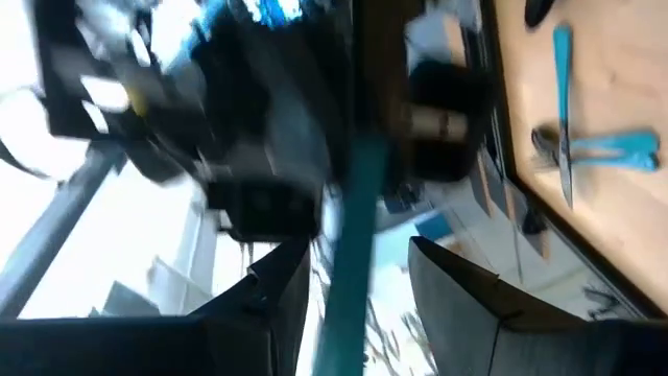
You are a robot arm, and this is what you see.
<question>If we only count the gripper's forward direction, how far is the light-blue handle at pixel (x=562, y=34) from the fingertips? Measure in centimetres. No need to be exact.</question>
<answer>27 cm</answer>
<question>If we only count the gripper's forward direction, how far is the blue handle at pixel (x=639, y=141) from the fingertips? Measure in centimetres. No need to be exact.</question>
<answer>20 cm</answer>
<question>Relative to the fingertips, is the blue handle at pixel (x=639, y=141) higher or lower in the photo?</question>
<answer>higher</answer>
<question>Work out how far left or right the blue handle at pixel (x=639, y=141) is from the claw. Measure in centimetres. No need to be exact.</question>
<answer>26 cm right</answer>
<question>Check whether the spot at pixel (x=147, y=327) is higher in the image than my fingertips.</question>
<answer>no</answer>
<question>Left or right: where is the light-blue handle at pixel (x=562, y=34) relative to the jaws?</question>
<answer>right</answer>
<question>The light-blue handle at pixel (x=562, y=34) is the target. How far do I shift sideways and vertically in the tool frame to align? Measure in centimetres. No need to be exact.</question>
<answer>21 cm right, then 9 cm up</answer>
